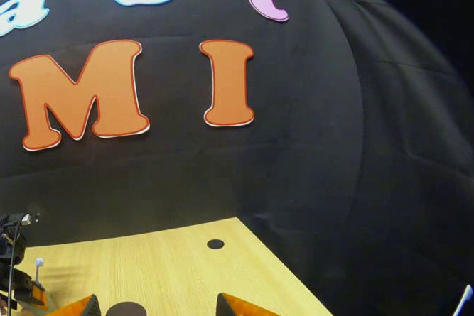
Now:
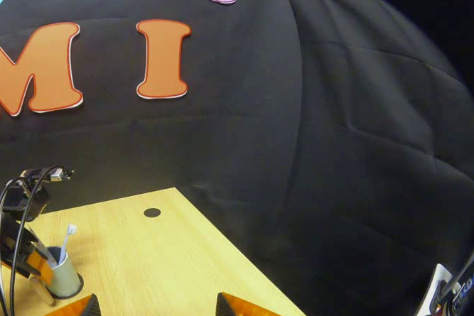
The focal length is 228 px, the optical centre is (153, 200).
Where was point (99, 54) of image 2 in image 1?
[164, 77]
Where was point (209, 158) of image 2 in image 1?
[273, 187]
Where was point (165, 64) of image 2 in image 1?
[231, 89]
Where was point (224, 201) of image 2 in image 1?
[285, 231]
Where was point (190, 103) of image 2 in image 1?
[255, 130]
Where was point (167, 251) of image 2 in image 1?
[233, 286]
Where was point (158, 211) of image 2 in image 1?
[221, 243]
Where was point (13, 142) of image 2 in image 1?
[75, 166]
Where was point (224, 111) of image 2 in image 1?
[288, 138]
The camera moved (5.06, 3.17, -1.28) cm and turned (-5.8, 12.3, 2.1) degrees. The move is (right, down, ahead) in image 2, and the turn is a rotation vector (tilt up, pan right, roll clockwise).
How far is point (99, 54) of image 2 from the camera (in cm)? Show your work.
Same point in image 1: (164, 77)
Lens distortion: too large to triangulate
Depth by eye ≈ 48.1 cm
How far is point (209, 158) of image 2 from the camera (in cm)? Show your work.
Same point in image 1: (273, 187)
Lens distortion: too large to triangulate
Depth by eye ≈ 79.9 cm
